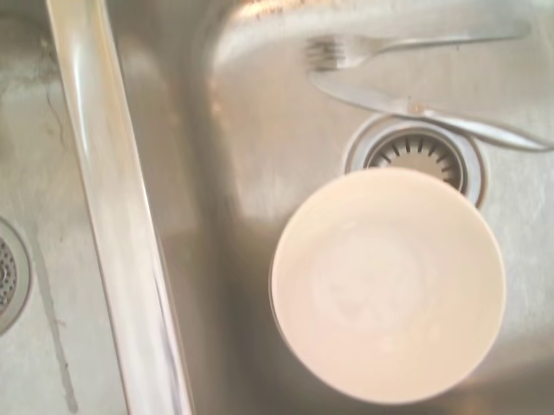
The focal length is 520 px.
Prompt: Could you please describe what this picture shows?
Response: The picture shows a metal double-basin sink, with a pale bowl, a fork and a knife lying in the right-hand basin near its drain.

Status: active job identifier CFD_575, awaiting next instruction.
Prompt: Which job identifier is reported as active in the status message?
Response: The active job identifier is CFD_575.

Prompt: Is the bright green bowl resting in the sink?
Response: The bowl is off-white, not green.

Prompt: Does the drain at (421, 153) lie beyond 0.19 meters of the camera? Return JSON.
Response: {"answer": true}

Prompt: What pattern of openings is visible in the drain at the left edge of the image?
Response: Small round holes.

